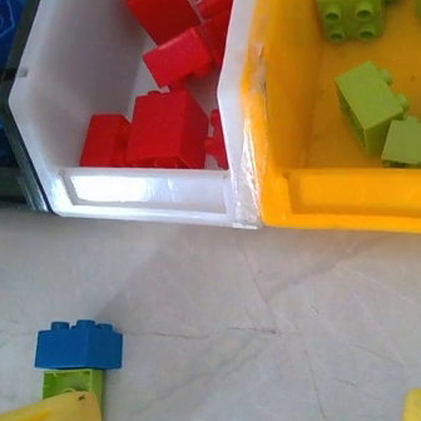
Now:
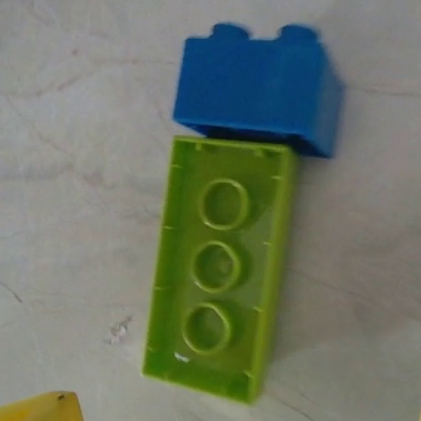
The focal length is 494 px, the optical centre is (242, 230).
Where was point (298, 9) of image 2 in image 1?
[101, 299]
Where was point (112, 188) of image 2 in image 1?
[21, 402]
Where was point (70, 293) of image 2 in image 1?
out of view
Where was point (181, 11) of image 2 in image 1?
[50, 306]
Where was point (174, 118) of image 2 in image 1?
[36, 366]
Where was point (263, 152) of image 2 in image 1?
[82, 372]
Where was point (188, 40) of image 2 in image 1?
[39, 332]
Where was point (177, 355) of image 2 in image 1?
out of view
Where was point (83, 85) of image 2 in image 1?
[5, 348]
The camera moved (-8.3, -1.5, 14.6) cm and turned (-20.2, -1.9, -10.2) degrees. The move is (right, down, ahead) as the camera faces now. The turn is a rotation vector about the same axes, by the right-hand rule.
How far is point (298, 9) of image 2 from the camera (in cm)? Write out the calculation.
Same point in image 1: (101, 299)
Lens distortion: small
Corrected for the turn = (101, 299) rotated by (20.2, 1.9, 10.2) degrees = (121, 98)
Shift in x = 121 − 298 = -177 px
Pixels from centre = 121 − 242 = -121 px
Depth = (focal length × move right − pixels from centre × move ahead) ÷ shift = (494 × (-8.3) − (-121) × 14.6) ÷ (-177) = (-4100.2 − (-1766.6)) ÷ (-177) = -2333.6 ÷ (-177) = 13.2 cm
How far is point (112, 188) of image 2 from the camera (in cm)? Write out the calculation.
Same point in image 1: (21, 402)
Lens distortion: small
Corrected for the turn = (21, 402) rotated by (20.2, 1.9, 10.2) degrees = (39, 184)
Shift in x = 39 − 112 = -73 px
Pixels from centre = 39 − 242 = -203 px
Depth = (focal length × move right − pixels from centre × move ahead) ÷ shift = (494 × (-8.3) − (-203) × 14.6) ÷ (-73) = (-4100.2 − (-2963.8)) ÷ (-73) = -1136.4 ÷ (-73) = 15.6 cm
